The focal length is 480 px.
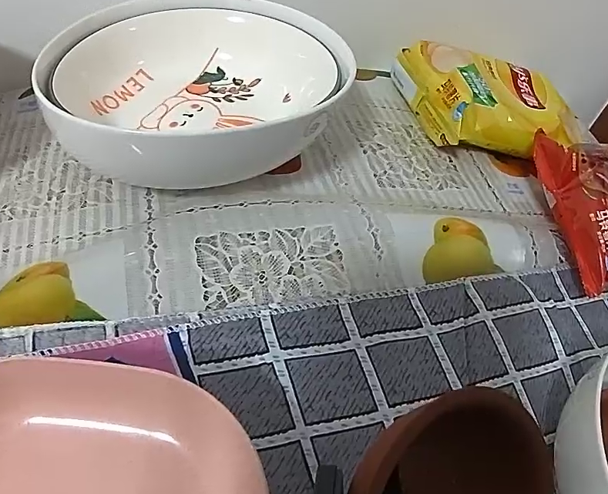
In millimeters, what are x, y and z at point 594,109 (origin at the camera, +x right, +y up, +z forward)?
(373, 208, 534)

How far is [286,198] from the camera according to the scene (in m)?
0.286

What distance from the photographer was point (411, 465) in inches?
4.48

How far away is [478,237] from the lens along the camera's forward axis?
290mm

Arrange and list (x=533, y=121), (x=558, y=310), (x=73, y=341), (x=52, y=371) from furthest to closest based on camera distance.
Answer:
(x=533, y=121), (x=558, y=310), (x=73, y=341), (x=52, y=371)

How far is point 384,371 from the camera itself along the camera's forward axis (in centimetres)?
22.2

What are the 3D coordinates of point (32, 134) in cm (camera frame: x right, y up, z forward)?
(-19.2, 9.1, 29.5)

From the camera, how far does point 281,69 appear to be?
32.8cm

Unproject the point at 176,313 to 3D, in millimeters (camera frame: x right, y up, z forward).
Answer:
(-62, -30, 223)

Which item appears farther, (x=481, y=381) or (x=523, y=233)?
(x=523, y=233)

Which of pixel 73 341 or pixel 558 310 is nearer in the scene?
pixel 73 341

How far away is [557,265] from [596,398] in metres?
0.155

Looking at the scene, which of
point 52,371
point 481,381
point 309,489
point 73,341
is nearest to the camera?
point 52,371

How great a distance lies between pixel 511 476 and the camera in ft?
0.357

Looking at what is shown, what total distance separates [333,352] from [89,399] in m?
0.117

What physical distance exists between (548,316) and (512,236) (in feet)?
0.210

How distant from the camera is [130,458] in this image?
0.153m

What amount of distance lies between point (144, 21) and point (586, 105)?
52.1cm

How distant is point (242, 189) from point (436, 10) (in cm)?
26.9

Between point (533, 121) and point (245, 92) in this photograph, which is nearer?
point (245, 92)

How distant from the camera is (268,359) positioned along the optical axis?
0.704ft

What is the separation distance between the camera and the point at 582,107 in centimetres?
52.8

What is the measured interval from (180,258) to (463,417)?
0.163 meters
